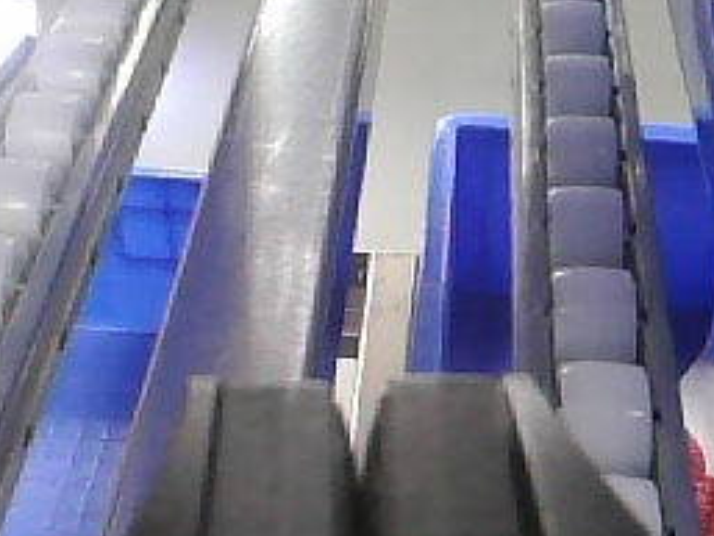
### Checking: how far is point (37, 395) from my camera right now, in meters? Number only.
0.397

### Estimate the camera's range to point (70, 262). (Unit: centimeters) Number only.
42.5

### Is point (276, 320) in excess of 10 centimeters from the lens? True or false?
true

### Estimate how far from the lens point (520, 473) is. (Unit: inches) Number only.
4.0

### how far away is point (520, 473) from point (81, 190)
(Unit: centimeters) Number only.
36.1

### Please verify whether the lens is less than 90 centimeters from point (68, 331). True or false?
true

